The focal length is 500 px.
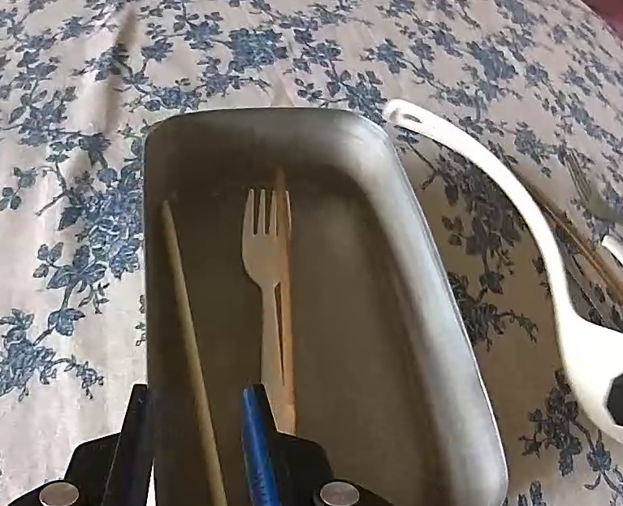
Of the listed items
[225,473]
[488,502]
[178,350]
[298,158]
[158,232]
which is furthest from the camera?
[298,158]

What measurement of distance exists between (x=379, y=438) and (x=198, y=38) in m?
0.33

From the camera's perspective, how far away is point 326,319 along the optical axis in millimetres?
241

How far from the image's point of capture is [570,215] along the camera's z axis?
0.33 meters

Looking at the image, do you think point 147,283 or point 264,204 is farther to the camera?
point 264,204

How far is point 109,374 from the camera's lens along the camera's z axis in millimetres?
206

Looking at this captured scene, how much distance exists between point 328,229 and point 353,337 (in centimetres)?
6.4

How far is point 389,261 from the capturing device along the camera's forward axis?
0.885ft

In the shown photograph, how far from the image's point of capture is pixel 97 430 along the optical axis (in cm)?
19.0

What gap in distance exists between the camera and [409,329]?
24.6cm

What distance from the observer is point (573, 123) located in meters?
0.40

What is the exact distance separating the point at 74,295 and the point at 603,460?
294 millimetres

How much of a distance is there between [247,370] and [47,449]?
0.10m

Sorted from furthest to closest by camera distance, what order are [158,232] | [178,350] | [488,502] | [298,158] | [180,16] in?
1. [180,16]
2. [298,158]
3. [158,232]
4. [178,350]
5. [488,502]

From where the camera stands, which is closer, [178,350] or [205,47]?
[178,350]

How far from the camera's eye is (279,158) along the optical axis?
269mm

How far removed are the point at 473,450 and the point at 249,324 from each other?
0.12 metres

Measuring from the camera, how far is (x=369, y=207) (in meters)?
0.28

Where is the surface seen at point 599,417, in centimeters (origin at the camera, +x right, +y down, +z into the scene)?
(9.0, 4.6, 12.7)

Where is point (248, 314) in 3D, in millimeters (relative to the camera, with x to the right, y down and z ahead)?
(-29, 29, 234)

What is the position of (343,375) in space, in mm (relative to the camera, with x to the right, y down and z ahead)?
(16, 56, 226)

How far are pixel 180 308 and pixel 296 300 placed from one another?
0.06m

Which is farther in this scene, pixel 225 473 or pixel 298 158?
pixel 298 158
